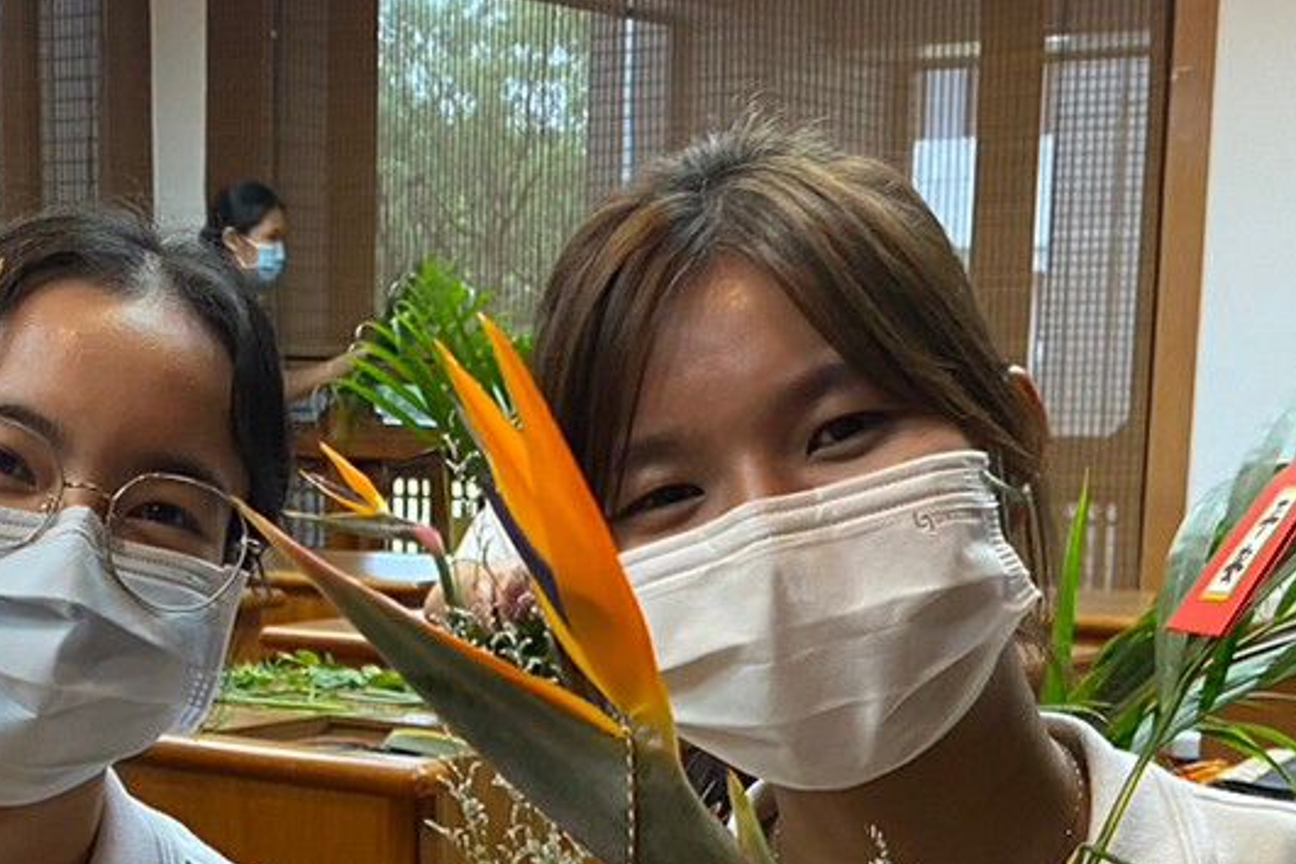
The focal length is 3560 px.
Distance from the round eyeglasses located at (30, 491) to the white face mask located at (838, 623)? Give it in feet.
1.2 ft.

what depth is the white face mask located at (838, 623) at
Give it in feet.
4.0 ft.

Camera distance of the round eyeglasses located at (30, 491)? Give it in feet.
4.7 ft.

